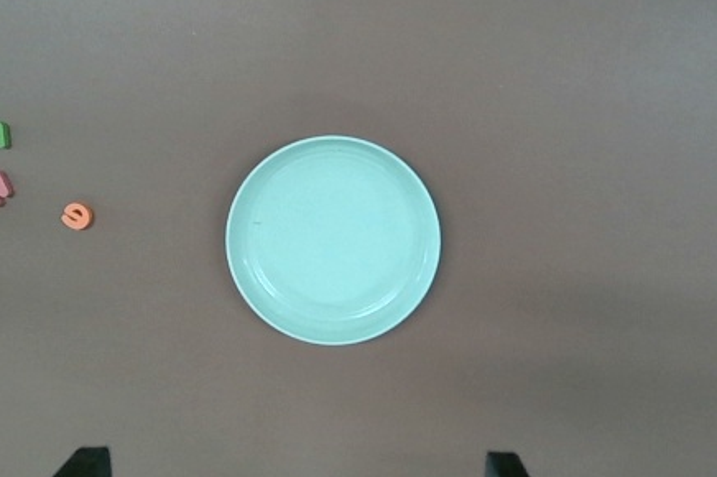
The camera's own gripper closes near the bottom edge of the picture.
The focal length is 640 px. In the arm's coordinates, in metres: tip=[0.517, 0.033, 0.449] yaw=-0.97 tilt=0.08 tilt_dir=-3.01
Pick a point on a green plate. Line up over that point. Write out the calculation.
Green plate: pixel (333, 232)
Where the gripper would land: (346, 210)
Offset right in the picture ≈ -0.013 m
Offset up in the picture ≈ -0.021 m
Picture right, in the arm's axes = (cos(yaw), sin(yaw)) = (cos(-0.97), sin(-0.97)) = (0.565, -0.825)
Picture up, in the arm's axes = (-sin(yaw), cos(yaw)) = (0.825, 0.565)
Move = offset right * picture right + offset up * picture up = -0.013 * (0.565, -0.825) + (-0.021) * (0.825, 0.565) = (-0.025, -0.001) m
New position = tip + move = (0.517, 0.033) + (-0.025, -0.001) = (0.492, 0.032) m
Distance to move = sqrt((-0.025)^2 + (-0.001)^2) = 0.025 m
Lined up already (within 0.02 m)? 0.025 >= 0.02, so no
